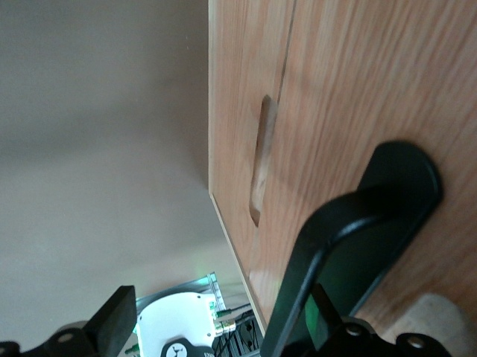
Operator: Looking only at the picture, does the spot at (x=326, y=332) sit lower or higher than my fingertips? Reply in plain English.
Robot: In the picture, the spot at (x=326, y=332) appears lower than the fingertips.
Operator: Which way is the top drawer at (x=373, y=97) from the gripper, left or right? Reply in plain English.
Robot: Relative to my fingers, the top drawer at (x=373, y=97) is on my right.
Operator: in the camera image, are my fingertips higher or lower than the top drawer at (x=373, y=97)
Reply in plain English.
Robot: The fingertips are lower in the camera image.
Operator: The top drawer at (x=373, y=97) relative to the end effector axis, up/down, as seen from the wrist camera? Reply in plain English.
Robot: According to the wrist camera, the top drawer at (x=373, y=97) sits relative to the claw's center line at 9.3 cm up.
